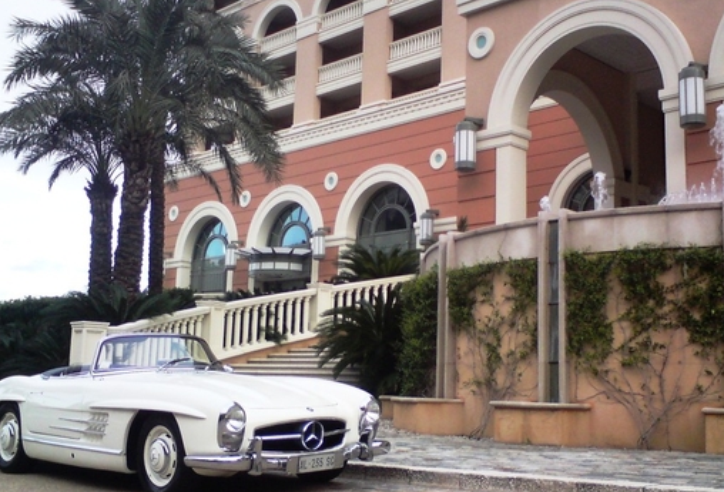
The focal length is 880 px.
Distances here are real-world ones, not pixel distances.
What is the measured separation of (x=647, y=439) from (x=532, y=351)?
1.55 m

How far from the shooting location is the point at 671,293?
8.77 meters

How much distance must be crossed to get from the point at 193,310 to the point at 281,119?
15.0m

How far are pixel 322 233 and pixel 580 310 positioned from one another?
55.2 ft

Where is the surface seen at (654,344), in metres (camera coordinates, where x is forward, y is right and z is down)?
(8.77, 2.96, 0.99)

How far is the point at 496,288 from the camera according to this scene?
1013 centimetres

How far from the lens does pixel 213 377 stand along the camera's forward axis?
695 centimetres

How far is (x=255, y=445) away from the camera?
19.1 ft

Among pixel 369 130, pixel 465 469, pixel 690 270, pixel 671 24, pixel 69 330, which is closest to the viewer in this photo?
pixel 465 469

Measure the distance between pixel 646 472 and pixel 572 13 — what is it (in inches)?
345

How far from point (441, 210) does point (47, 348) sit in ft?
34.6

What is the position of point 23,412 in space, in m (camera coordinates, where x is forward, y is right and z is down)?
(7.60, -2.88, 1.42)

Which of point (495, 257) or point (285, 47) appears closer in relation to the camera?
point (495, 257)

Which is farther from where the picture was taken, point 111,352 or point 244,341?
point 244,341

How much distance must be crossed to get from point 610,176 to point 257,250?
1288 centimetres

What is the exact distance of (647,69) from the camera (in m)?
16.3

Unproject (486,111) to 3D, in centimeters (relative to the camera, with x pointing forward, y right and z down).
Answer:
(1453, 208, -223)

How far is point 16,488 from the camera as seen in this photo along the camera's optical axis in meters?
6.87

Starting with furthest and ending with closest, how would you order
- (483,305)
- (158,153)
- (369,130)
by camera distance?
(369,130) → (158,153) → (483,305)

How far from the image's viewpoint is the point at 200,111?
710 inches

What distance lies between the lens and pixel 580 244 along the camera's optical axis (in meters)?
9.42

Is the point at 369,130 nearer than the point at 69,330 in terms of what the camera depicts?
No

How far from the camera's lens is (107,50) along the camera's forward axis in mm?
18041
